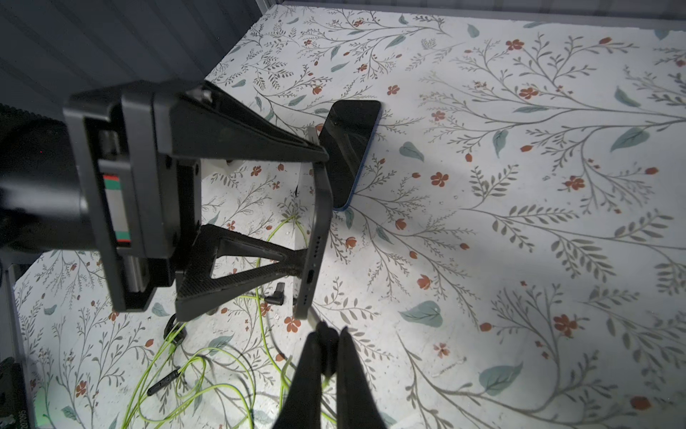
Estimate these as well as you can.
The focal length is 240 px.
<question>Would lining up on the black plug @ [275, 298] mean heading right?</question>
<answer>Nope</answer>
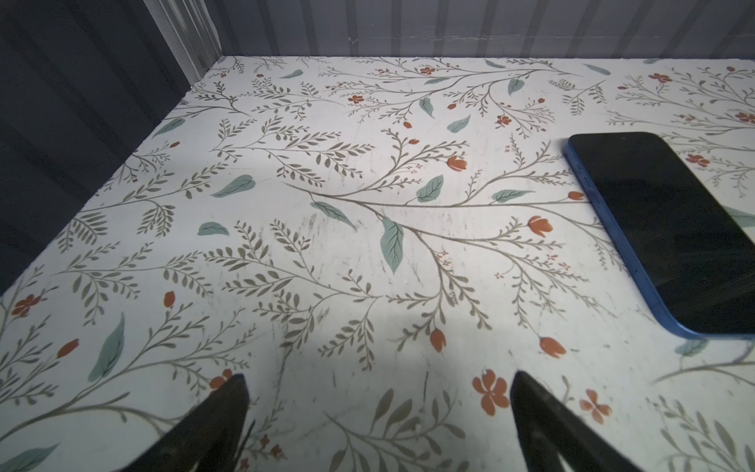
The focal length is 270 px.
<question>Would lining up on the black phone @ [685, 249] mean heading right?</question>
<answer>Yep</answer>
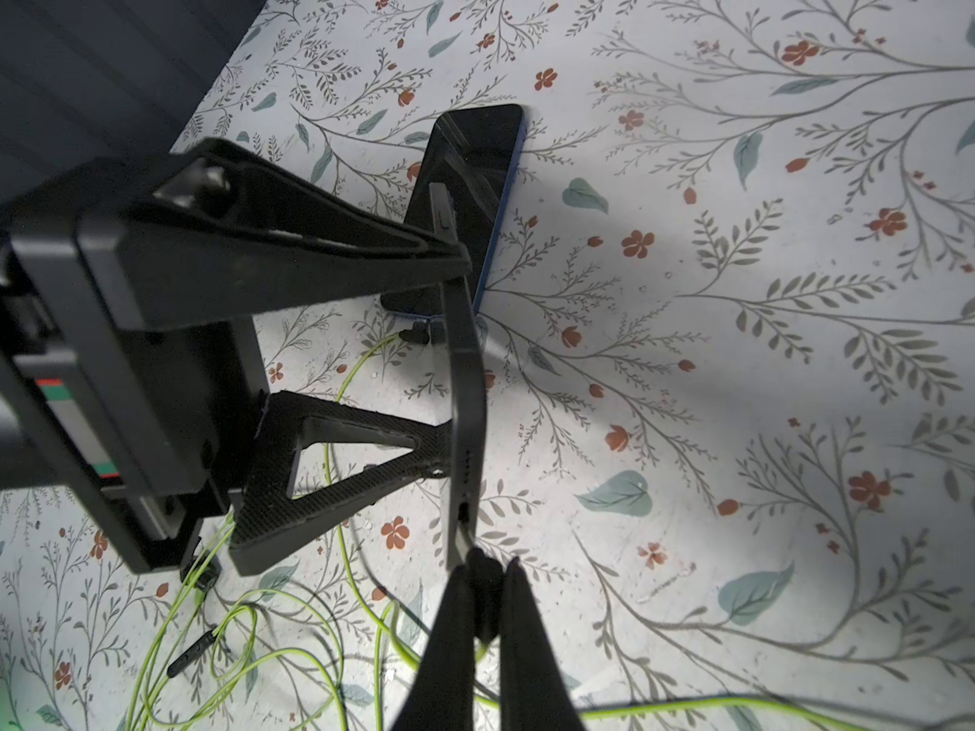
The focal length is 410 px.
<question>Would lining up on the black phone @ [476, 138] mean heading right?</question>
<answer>Nope</answer>
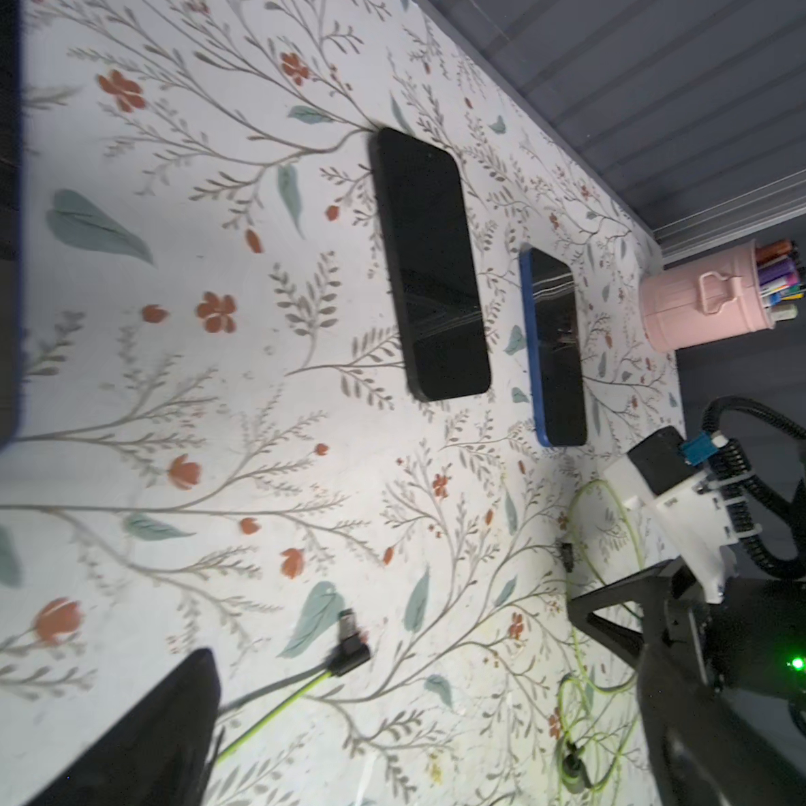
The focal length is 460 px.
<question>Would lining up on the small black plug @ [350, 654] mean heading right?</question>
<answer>Nope</answer>
